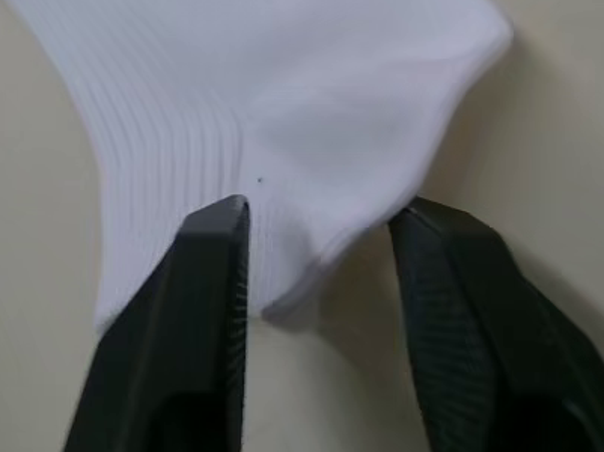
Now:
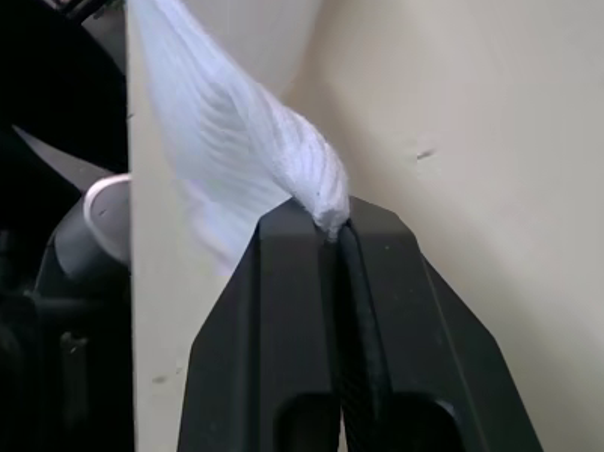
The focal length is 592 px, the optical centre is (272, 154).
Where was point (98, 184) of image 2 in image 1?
out of view
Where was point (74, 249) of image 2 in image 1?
out of view
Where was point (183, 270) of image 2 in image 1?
out of view
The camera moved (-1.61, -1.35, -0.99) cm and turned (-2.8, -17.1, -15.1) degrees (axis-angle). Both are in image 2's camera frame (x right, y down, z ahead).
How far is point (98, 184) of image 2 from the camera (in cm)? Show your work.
Match in image 1: out of view, so can't triangulate
Estimated depth ~ 40.4 cm
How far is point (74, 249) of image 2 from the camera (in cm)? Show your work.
Match in image 1: out of view, so can't triangulate
Estimated depth ~ 38.6 cm
